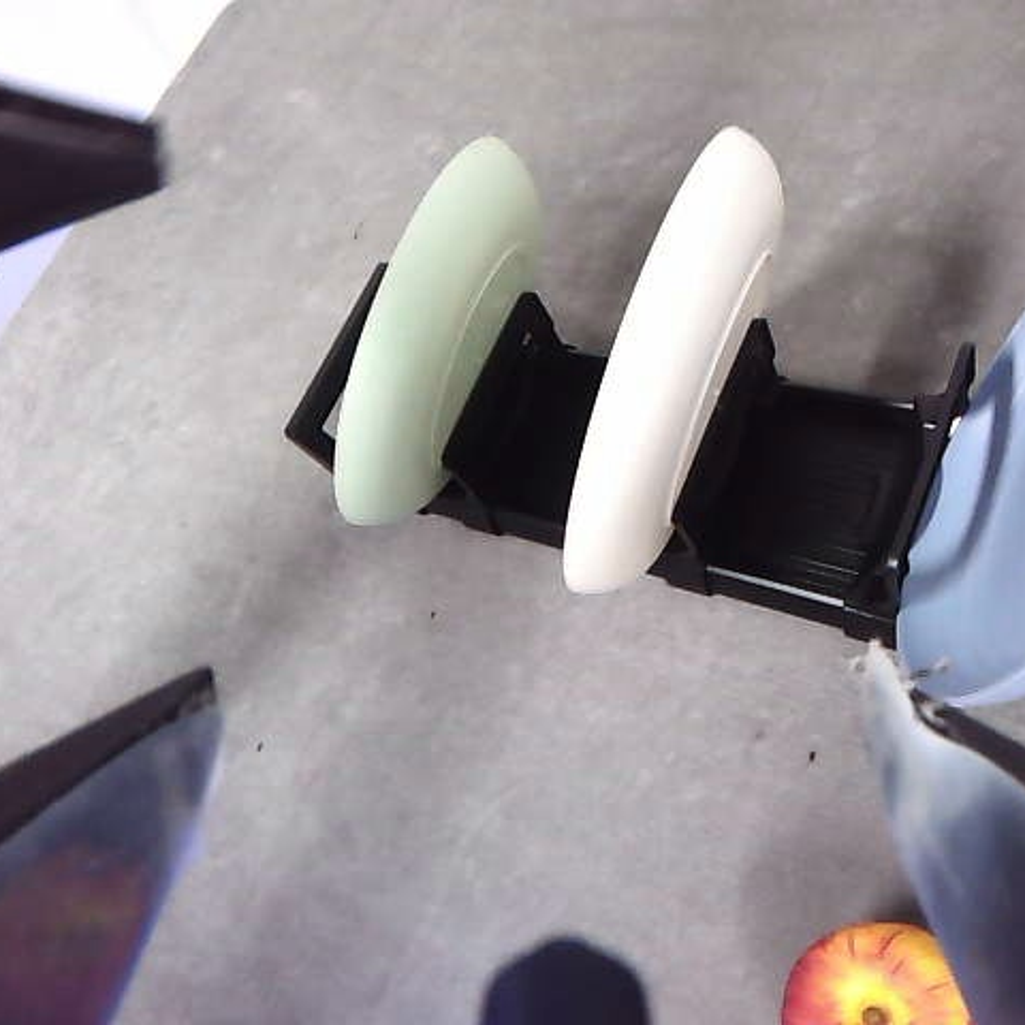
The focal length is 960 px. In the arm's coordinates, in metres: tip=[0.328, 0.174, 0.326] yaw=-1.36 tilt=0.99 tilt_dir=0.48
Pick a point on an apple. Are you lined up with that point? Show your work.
Apple: pixel (876, 981)
Spot straight below the gripper: (815, 958)
Error right in the picture ≈ 0.019 m
Error up in the picture ≈ -0.008 m
Picture right, in the arm's axes = (cos(yaw), sin(yaw)) = (cos(-1.36), sin(-1.36)) = (0.209, -0.978)
Picture up, in the arm's axes = (-sin(yaw), cos(yaw)) = (0.978, 0.209)
Move = error right × picture right + error up × picture up = 0.019 × (0.209, -0.978) + (-0.008) × (0.978, 0.209) = (-0.004, -0.020) m
Target = tip + move = (0.328, 0.174) + (-0.004, -0.020) = (0.324, 0.154) m
Length of the move = √((-0.004)² + (-0.020)²) = 0.02040 m
Lined up (within 0.02 m)? 0.02040 ≥ 0.02, so no
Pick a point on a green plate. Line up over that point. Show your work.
Green plate: pixel (438, 321)
Spot straight below the gripper: (815, 958)
Error right in the picture ≈ -0.105 m
Error up in the picture ≈ 0.231 m
Picture right, in the arm's axes = (cos(yaw), sin(yaw)) = (cos(-1.36), sin(-1.36)) = (0.209, -0.978)
Picture up, in the arm's axes = (-sin(yaw), cos(yaw)) = (0.978, 0.209)
Move = error right × picture right + error up × picture up = -0.105 × (0.209, -0.978) + 0.231 × (0.978, 0.209) = (0.204, 0.151) m
Target = tip + move = (0.328, 0.174) + (0.204, 0.151) = (0.532, 0.325) m
Length of the move = √(0.204² + 0.151²) = 0.254 m
Lined up already (within 0.02 m)? 0.254 ≥ 0.02, so no
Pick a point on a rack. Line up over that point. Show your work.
Rack: pixel (812, 502)
Spot straight below the gripper: (815, 958)
Error right in the picture ≈ 0.022 m
Error up in the picture ≈ 0.202 m
Picture right, in the arm's axes = (cos(yaw), sin(yaw)) = (cos(-1.36), sin(-1.36)) = (0.209, -0.978)
Picture up, in the arm's axes = (-sin(yaw), cos(yaw)) = (0.978, 0.209)
Move = error right × picture right + error up × picture up = 0.022 × (0.209, -0.978) + 0.202 × (0.978, 0.209) = (0.202, 0.021) m
Target = tip + move = (0.328, 0.174) + (0.202, 0.021) = (0.530, 0.195) m
Length of the move = √(0.202² + 0.021²) = 0.203 m
Lined up already (within 0.02 m)? 0.203 ≥ 0.02, so no
